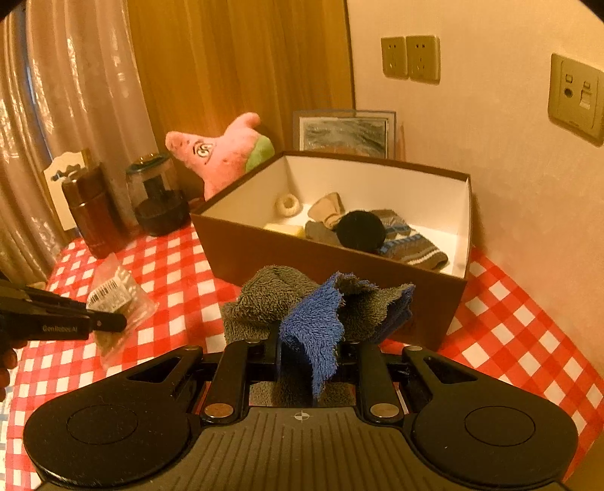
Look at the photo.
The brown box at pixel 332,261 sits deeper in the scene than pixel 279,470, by 0.234 metres.
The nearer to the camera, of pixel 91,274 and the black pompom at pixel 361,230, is the black pompom at pixel 361,230.
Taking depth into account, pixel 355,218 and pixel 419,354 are 0.351 metres apart.
